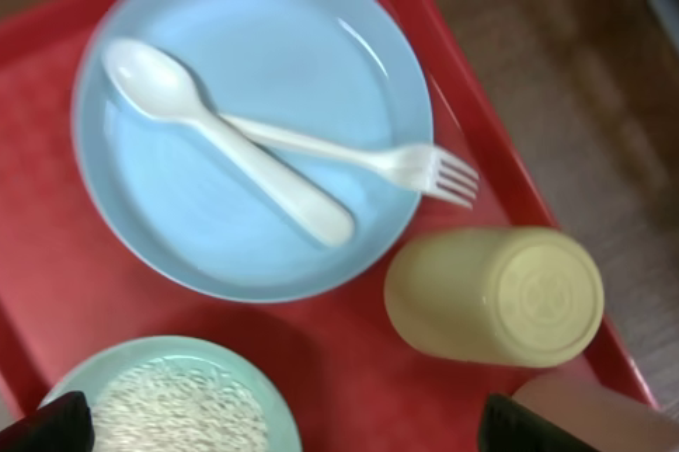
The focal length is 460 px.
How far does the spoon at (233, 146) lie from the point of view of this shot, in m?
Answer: 0.242 metres.
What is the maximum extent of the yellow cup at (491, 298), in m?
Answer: 0.100 metres.
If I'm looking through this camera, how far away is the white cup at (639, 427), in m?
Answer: 0.197 metres.
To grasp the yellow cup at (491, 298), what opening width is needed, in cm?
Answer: 5.7 centimetres.
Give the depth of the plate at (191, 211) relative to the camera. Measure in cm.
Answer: 24.4 centimetres.
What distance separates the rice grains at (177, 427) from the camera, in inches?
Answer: 9.0 inches.
